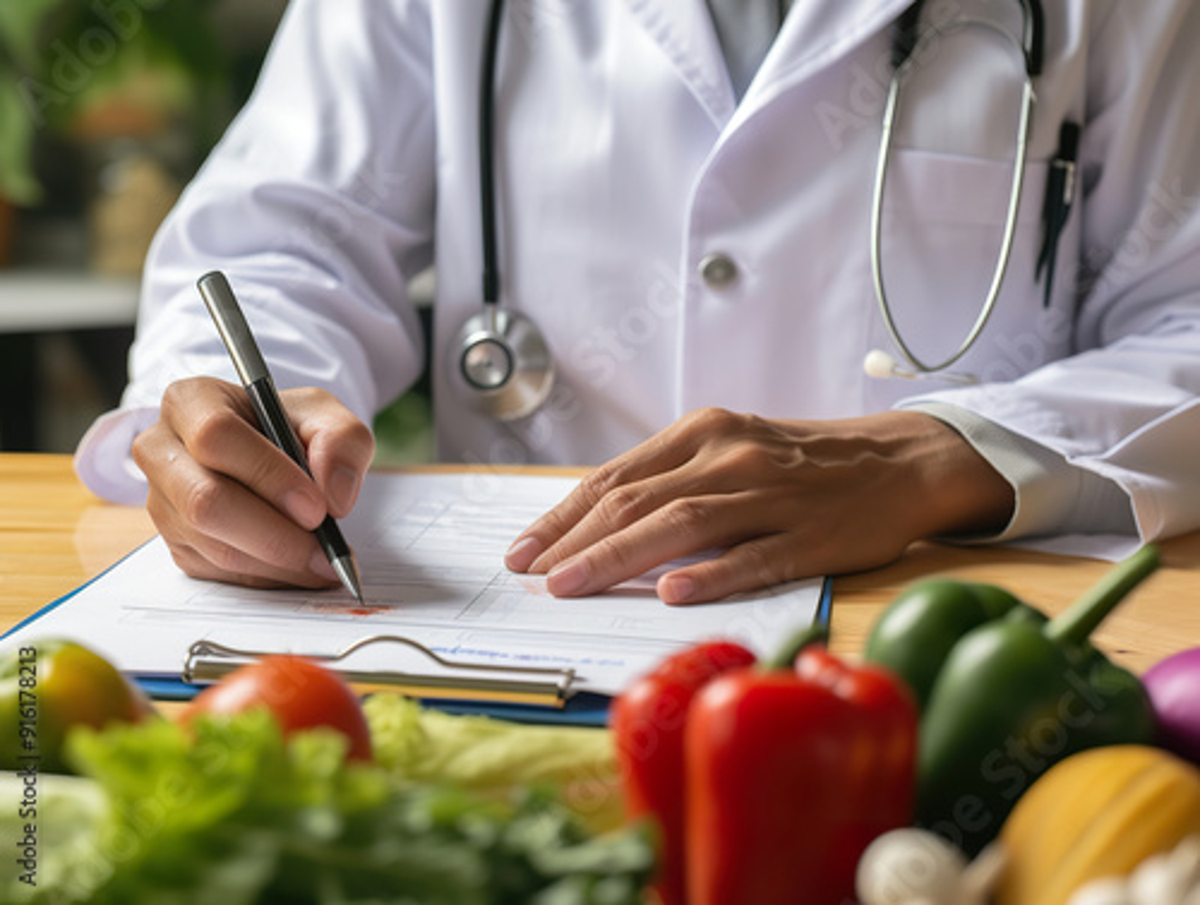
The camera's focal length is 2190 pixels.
Which is farther away in this picture, the clipboard at (x=433, y=690) or the green bell pepper at (x=1006, y=692)? -> My answer is the clipboard.
How wide is the black pen at (x=272, y=409) from the gripper's point of view in cm? -> Somewhere near 1.2 cm.
i wonder if the green bell pepper at (x=1006, y=692) is wider than 3 cm
(yes/no) -> yes
From where the camera stands, is the tomato at (x=291, y=699) or the black pen at (x=272, y=409) closer? -> Going with the tomato.
